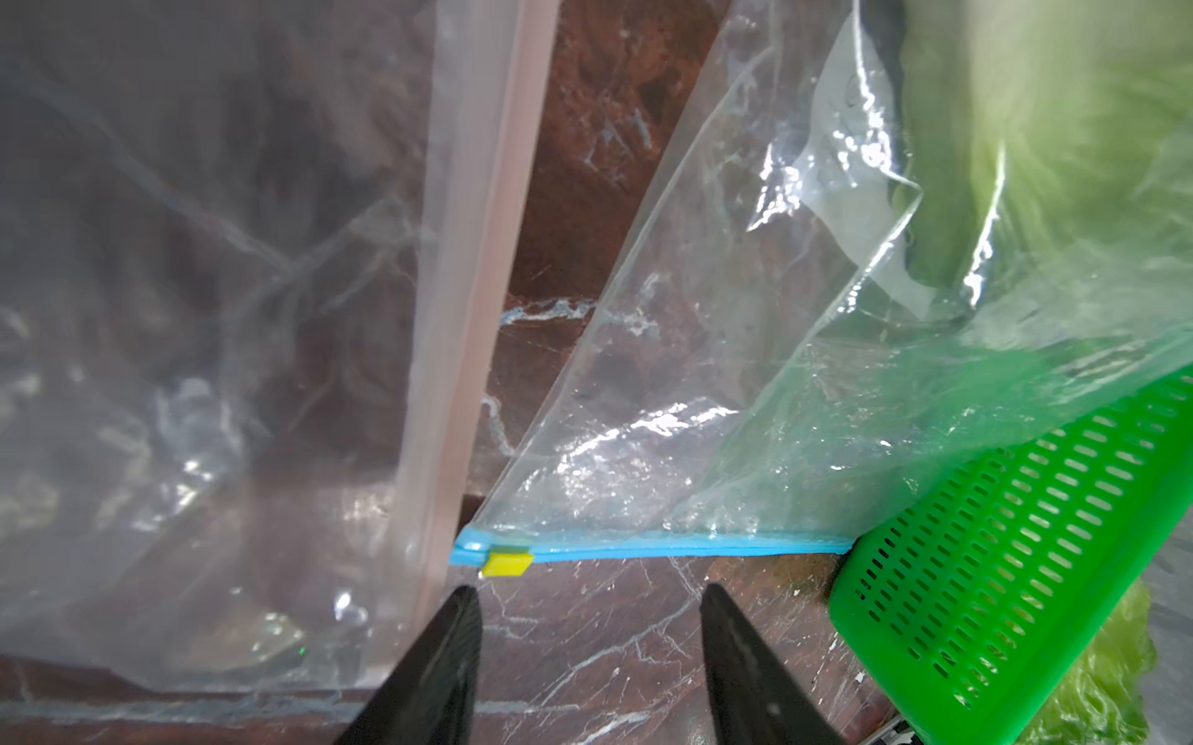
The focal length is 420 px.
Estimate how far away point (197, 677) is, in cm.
10.2
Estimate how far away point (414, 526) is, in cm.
11.6
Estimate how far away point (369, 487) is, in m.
0.106
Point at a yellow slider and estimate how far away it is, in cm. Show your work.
Position in the image: (506, 564)
Edges: (484, 564), (530, 564)
Size in the image = 530 − 484 = 46 px
Real size ≈ 1.4 cm
Distance from the camera = focal length × real size / size in the image = 420 × 1.4 / 46 = 12.8 cm
